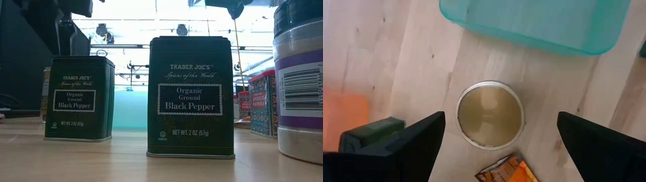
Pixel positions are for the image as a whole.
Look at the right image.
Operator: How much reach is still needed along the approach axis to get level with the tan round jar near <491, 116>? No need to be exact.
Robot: 2 centimetres.
